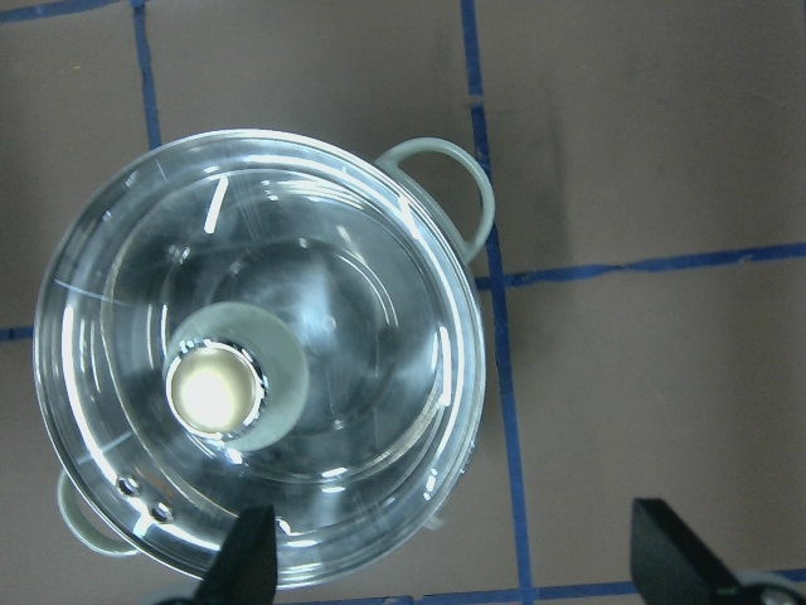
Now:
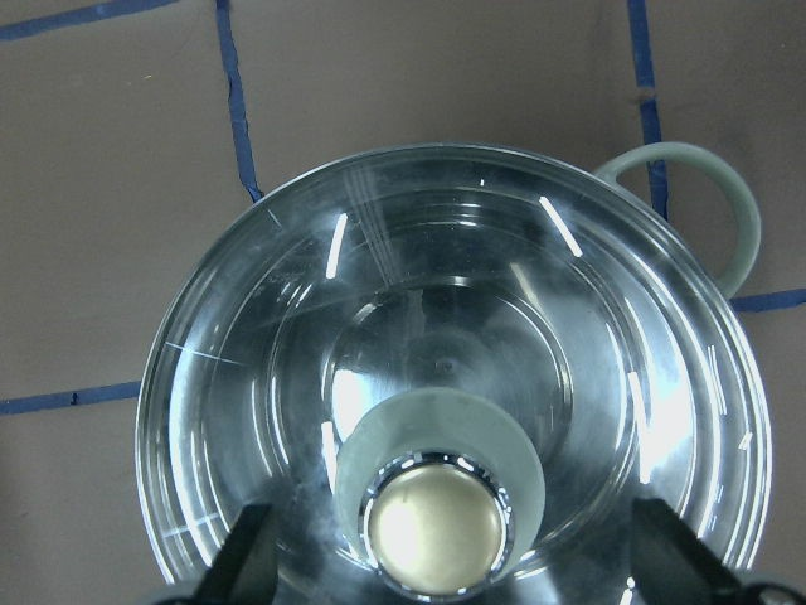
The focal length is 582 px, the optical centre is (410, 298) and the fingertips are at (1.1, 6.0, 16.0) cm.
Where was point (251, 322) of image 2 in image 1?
[140, 265]
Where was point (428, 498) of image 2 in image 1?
[212, 369]
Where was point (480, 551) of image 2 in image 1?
[243, 408]
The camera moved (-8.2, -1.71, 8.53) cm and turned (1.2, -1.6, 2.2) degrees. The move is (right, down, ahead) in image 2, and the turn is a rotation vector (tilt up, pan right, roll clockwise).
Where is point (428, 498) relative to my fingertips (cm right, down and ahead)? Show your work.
Match in image 1: (212, 369)
Lens distortion: small
Corrected for the turn = (212, 369) rotated by (-1.2, 1.6, -2.2) degrees = (232, 388)
Disparity in x = 232 − 428 = -196 px
Pixels from centre = 232 − 410 = -178 px
Depth = (focal length × move right − pixels from centre × move ahead) ÷ disparity = (582 × (-8.2) − (-178) × 8.53) ÷ (-196) = (-4772.4 − (-1518.34)) ÷ (-196) = -3254.06 ÷ (-196) = 16.6 cm
Right of the camera = (x − centre x) × depth ÷ focal length = (428 − 410) × 16.6 ÷ 582 = 0.5 cm
Down from the camera = (y − centre y) × depth ÷ focal length = (498 − 298) × 16.6 ÷ 582 = 5.7 cm
From the fingertips = (right, down, depth) − fingertips = (0.5, 5.7, 16.6) − (1.1, 6.0, 16.0) = (-0.6, -0.3, 0.6) cm
Between the fingers? maybe
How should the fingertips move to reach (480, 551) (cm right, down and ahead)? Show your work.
Match in image 1: (243, 408)
Lens distortion: small
Corrected for the turn = (243, 408) rotated by (-1.2, 1.6, -2.2) degrees = (264, 426)
Disparity in x = 264 − 480 = -216 px
Pixels from centre = 264 − 410 = -146 px
Depth = (focal length × move right − pixels from centre × move ahead) ÷ disparity = (582 × (-8.2) − (-146) × 8.53) ÷ (-216) = (-4772.4 − (-1245.38)) ÷ (-216) = -3527.02 ÷ (-216) = 16.3 cm
Right of the camera = (x − centre x) × depth ÷ focal length = (480 − 410) × 16.3 ÷ 582 = 2.0 cm
Down from the camera = (y − centre y) × depth ÷ focal length = (551 − 298) × 16.3 ÷ 582 = 7.1 cm
From the fingertips = (right, down, depth) − fingertips = (2.0, 7.1, 16.3) − (1.1, 6.0, 16.0) = (0.9, 1.1, 0.3) cm
Between the fingers? maybe
